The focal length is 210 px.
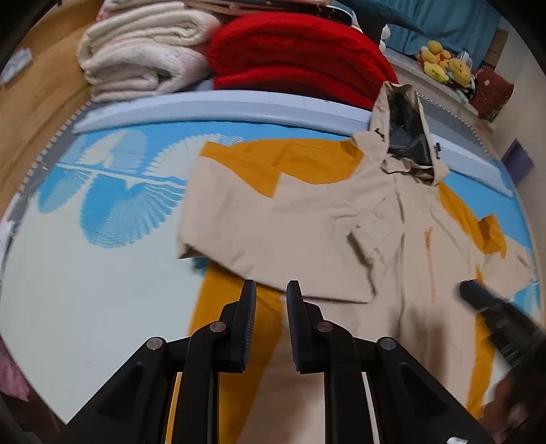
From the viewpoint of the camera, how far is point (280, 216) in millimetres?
307

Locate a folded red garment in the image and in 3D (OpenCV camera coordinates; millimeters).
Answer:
[297, 57], at (68, -464, 417)

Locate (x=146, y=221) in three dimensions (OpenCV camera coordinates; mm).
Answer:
(-217, -17, 316)

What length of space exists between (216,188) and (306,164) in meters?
0.190

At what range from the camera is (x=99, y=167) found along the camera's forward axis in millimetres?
372

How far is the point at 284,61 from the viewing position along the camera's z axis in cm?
43.6

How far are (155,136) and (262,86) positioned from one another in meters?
0.330

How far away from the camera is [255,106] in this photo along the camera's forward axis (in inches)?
18.16

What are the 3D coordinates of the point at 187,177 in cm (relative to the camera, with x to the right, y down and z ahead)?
(-15.9, -10.1, 36.5)

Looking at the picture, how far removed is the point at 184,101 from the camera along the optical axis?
0.451m

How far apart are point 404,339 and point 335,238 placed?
0.195 meters

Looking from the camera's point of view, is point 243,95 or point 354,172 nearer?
point 354,172

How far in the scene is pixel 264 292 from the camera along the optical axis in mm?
260

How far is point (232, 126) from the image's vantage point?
44.6 centimetres

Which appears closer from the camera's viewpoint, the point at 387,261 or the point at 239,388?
the point at 239,388

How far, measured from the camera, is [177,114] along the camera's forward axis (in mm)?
444

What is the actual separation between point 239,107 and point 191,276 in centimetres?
41.4
